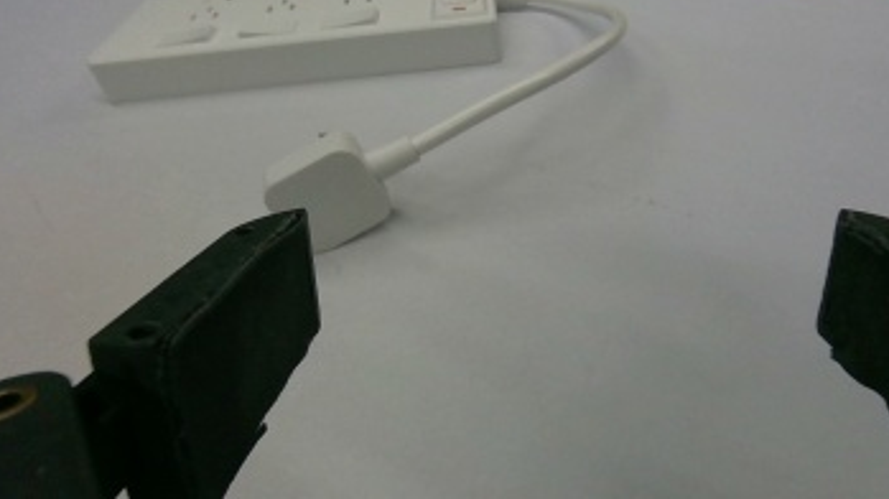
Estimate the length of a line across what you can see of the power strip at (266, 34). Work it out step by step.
Actual span ≈ 21.0 cm
Edge pixels: (96, 52), (494, 10)
Apparent span = √((494 − 96)² + (52 − 10)²) = 400 px
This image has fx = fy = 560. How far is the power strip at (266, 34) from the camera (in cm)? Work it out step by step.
Depth = focal length × actual span ÷ apparent span = 560 × 21.0 ÷ 400 = 29.4 cm
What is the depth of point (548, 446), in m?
0.147
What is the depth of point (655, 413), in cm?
15.2
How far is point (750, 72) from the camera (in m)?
0.274
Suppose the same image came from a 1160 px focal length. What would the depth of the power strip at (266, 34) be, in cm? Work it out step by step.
Depth = focal length × actual span ÷ apparent span = 1160 × 21.0 ÷ 400 = 60.9 cm
